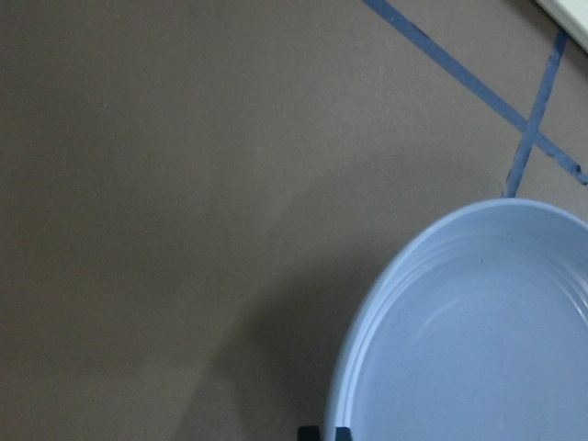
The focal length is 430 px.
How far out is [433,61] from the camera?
23.3cm

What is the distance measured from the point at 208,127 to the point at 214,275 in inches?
2.51

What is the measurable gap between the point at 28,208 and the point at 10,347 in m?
0.051

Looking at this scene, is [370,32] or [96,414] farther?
[370,32]

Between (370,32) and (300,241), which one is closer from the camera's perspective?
(300,241)

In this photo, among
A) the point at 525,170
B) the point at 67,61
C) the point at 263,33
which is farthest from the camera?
the point at 525,170

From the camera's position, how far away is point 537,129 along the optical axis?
26.3 centimetres

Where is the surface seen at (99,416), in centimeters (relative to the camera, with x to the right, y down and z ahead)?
(-7.5, 7.5, 16.5)

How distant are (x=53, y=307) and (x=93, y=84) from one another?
0.285 feet

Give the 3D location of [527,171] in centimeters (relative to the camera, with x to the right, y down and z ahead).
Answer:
(14.1, -3.1, 25.9)

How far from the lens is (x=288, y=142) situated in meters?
0.197

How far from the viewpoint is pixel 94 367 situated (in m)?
0.165

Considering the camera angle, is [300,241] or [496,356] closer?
[300,241]

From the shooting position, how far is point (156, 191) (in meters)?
0.175

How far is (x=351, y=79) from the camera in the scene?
21.3 centimetres

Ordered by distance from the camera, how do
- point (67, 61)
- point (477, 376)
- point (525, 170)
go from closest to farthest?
point (67, 61) → point (477, 376) → point (525, 170)

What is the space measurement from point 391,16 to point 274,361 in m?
0.184

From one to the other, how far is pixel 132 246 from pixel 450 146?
17.1 cm

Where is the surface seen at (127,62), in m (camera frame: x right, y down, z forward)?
(-0.068, -0.065, 0.172)

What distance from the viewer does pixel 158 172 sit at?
6.91 inches

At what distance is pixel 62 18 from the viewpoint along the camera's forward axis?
0.540ft

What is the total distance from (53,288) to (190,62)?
4.17 inches

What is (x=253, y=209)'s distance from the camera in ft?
0.625
